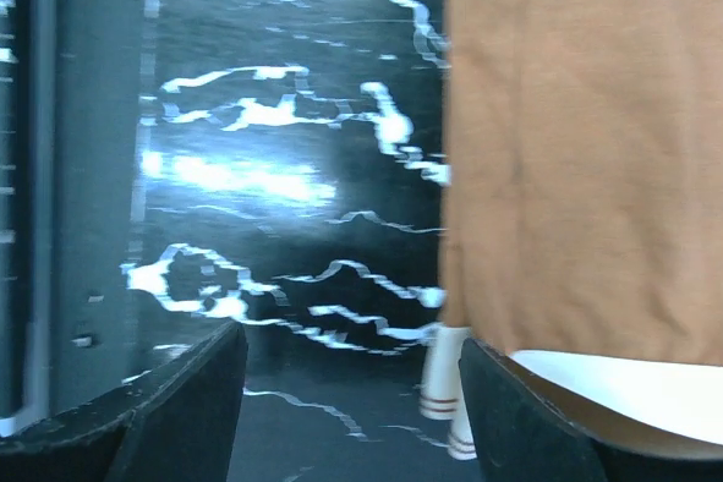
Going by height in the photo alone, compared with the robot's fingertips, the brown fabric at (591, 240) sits higher.
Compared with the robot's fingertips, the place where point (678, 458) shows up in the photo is lower.
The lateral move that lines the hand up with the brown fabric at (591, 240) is 2.9 inches to the right.
